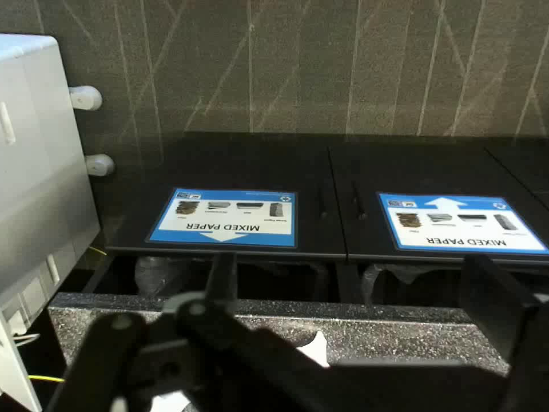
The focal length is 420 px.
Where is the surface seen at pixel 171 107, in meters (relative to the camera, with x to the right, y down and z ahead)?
(-0.329, -0.313, 1.336)

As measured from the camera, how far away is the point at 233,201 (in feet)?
3.005

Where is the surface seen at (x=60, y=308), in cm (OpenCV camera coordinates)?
(-31.2, 14.9, 60.8)

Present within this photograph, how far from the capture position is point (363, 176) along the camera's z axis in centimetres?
101.7

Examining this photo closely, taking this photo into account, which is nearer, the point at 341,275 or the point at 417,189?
the point at 341,275

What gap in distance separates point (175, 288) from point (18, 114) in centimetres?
61.1

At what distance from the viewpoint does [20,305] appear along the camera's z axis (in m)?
1.066

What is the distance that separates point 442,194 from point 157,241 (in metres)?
0.616

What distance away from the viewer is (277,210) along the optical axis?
88.1 centimetres

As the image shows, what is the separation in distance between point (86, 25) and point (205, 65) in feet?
1.187

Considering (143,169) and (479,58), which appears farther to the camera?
(143,169)

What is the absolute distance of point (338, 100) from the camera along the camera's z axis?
1.276 metres

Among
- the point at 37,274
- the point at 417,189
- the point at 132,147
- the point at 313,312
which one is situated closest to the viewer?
the point at 313,312

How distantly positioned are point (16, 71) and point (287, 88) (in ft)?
2.353

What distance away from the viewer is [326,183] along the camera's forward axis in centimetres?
99.0

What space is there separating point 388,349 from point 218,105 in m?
0.953

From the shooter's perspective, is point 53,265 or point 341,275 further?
point 53,265

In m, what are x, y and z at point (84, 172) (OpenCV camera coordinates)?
(-0.635, -0.112, 1.400)

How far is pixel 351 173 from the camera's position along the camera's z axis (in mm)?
1031

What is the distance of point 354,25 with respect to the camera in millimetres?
1173

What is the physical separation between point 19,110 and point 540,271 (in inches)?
47.04

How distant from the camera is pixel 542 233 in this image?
798mm

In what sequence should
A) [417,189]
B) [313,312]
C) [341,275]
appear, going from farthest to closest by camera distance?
1. [417,189]
2. [341,275]
3. [313,312]
